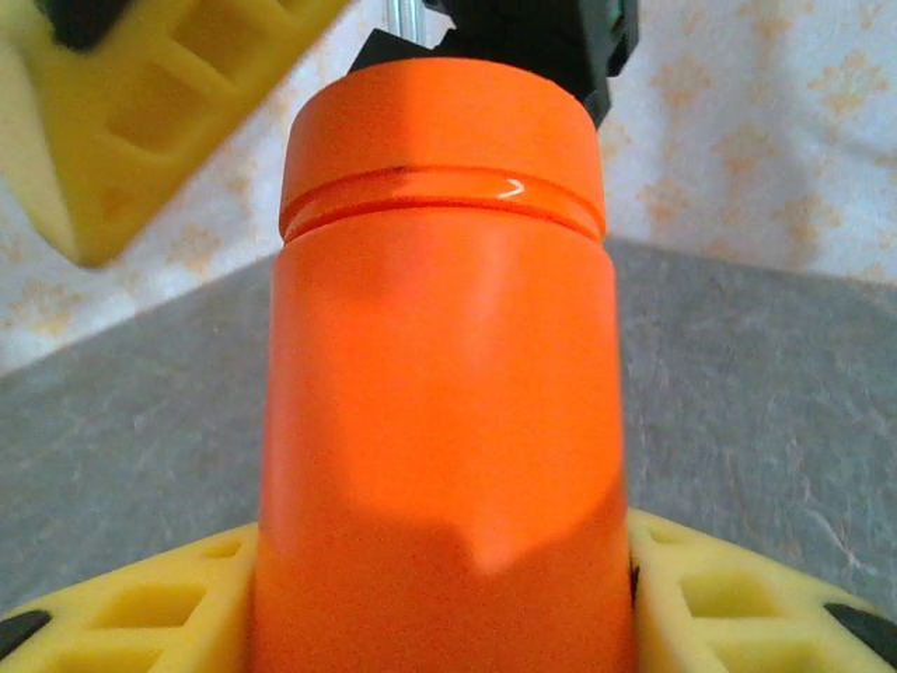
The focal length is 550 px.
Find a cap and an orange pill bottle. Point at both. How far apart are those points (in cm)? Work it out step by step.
Cap: pixel (446, 140), depth ≈ 6.4 cm
Orange pill bottle: pixel (440, 421), depth ≈ 5.9 cm
Gap in the image plane ≈ 3.2 cm
Depth gap = 6.4 − 5.9 = 0.5 cm
Straight-line distance = √(gap in the image plane² + depth gap²) = √(3.2² + 0.5²) = 3.2 cm
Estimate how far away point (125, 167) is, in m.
0.065
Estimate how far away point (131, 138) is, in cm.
6.2
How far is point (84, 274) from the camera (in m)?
0.477
